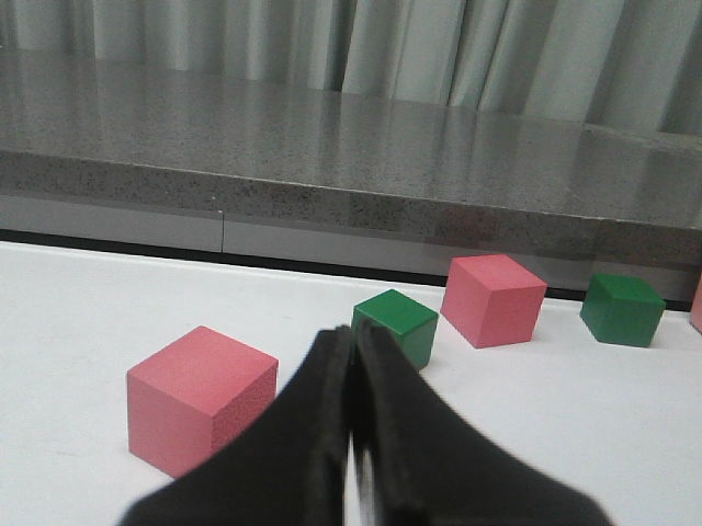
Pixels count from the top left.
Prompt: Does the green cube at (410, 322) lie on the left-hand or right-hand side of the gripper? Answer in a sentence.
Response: In this image, the green cube at (410, 322) sits on the gripper's right.

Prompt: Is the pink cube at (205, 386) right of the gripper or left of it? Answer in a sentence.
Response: The side of the gripper that the pink cube at (205, 386) is on is the left.

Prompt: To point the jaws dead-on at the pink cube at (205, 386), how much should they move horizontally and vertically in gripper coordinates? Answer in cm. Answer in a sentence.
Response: To center the pink cube at (205, 386) on the tool axis, the gripper moves 7.8 centimeters left and 10.8 centimeters down.

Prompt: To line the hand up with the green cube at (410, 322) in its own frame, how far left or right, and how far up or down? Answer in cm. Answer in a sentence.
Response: The in-plane displacement from the gripper axis to the green cube at (410, 322) amounts to 4.8 centimeters right and 12.7 centimeters down.

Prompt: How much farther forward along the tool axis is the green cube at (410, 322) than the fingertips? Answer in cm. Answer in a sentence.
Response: The green cube at (410, 322) lies ahead of the gripper tips, along the gripper axis, by 25.9 centimeters.

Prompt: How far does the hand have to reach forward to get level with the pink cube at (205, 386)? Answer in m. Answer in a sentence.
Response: Ignoring sideways offset, the pink cube at (205, 386) is ahead of the fingertips along the gripper's axis by 0.155 meters.

